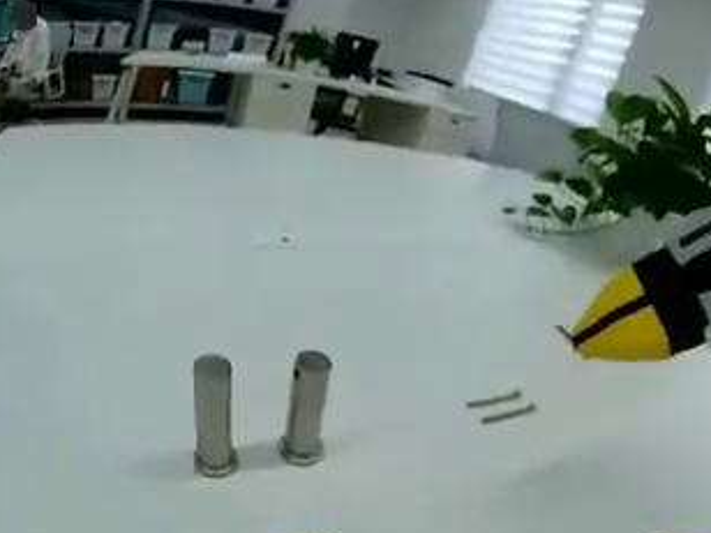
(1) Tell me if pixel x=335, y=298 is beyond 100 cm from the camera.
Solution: No
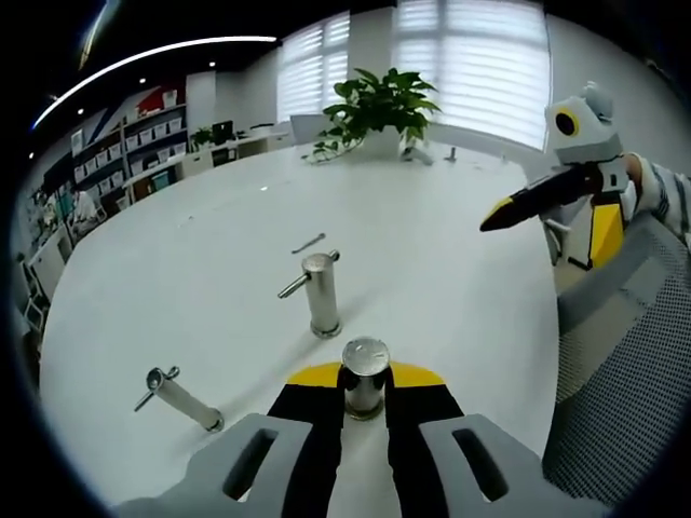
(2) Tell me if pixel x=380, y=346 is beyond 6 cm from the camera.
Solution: Yes
